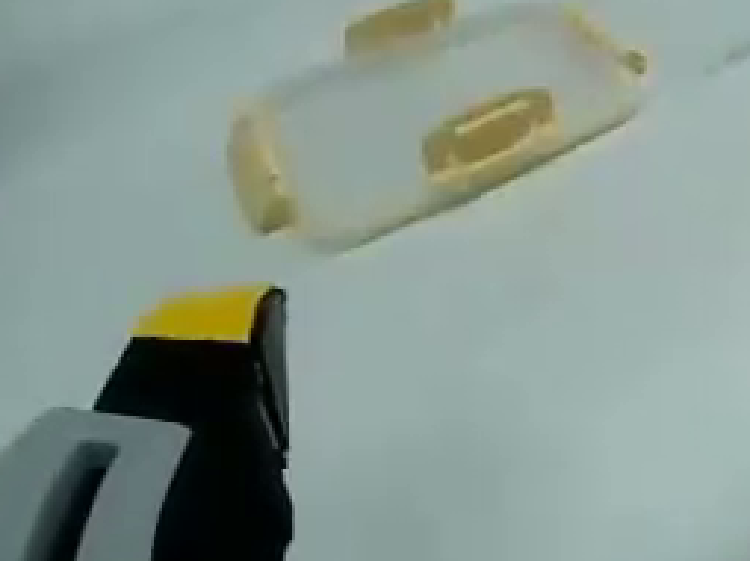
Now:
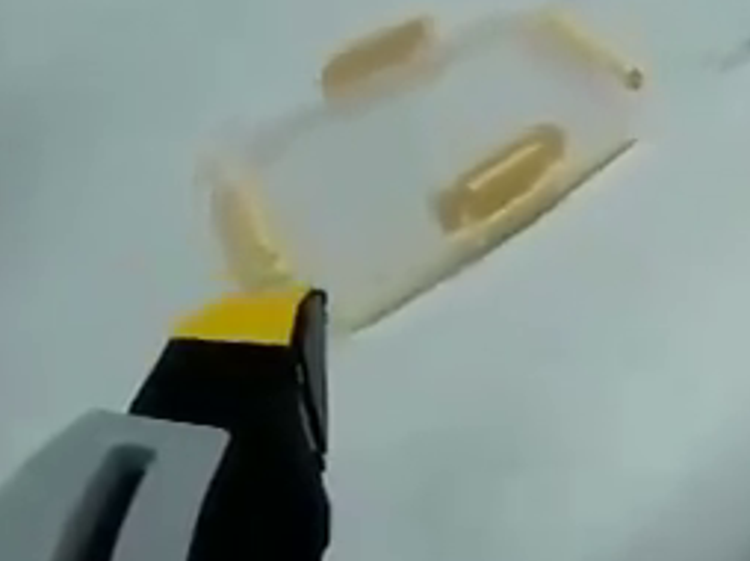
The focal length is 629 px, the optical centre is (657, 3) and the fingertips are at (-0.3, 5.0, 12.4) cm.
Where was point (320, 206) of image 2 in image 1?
[325, 145]
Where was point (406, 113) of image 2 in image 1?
[416, 76]
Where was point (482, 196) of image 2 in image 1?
[469, 141]
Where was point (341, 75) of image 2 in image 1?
[362, 37]
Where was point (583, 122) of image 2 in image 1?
[579, 95]
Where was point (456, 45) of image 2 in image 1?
[473, 26]
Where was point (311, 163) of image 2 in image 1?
[324, 110]
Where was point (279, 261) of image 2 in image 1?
[280, 185]
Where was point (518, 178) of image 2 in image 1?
[505, 130]
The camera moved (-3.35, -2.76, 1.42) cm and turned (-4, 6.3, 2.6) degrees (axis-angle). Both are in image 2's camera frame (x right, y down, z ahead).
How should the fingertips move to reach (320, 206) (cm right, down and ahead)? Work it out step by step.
In image 1: (325, 145)
Lens distortion: too large to triangulate
Depth by eye ≈ 21.9 cm
Right of the camera ≈ -13.7 cm
Down from the camera ≈ 8.2 cm
Offset = (right, down, depth) - fingertips = (-13.7, 8.2, 21.9) - (-0.3, 5.0, 12.4) = (-13.4, 3.2, 9.5) cm
Is that point where the fingertips would close? no
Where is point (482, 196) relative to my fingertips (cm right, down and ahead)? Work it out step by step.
In image 1: (469, 141)
Lens distortion: noticeable, but triangulation still works here
Corrected for the turn = (469, 141) rotated by (4, -6.3, -2.6) degrees = (400, 110)
Parallax in y = 110 - 196 = -86 px
Pixels from centre = 110 - 3 = 107 px
Depth = (focal length · move down - pixels from centre · move ahead) / parallax = (629 · (-2.76) - 107 · 1.42) / (-86) = (-1736.04 - 151.94) / (-86) = -1887.98 / (-86) = 22.0 cm
Right of the camera ≈ -6.5 cm
Down from the camera ≈ 7.2 cm
Offset = (right, down, depth) - fingertips = (-6.5, 7.2, 22.0) - (-0.3, 5.0, 12.4) = (-6.2, 2.2, 9.6) cm
Is that point where the fingertips would close? no
